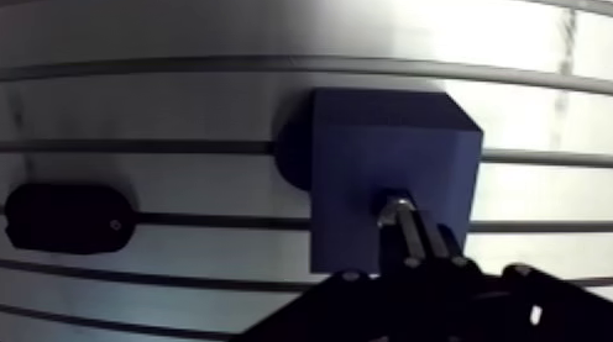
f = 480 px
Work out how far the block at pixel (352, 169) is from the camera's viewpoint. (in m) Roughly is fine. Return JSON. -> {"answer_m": 0.20}
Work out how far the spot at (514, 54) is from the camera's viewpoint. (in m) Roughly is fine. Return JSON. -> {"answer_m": 0.25}
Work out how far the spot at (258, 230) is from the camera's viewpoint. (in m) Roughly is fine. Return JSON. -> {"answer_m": 0.30}
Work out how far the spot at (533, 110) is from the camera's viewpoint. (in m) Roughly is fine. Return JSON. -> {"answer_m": 0.26}
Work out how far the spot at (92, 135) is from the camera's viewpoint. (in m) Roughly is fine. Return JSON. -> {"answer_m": 0.28}
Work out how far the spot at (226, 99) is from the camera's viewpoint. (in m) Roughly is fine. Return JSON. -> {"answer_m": 0.27}
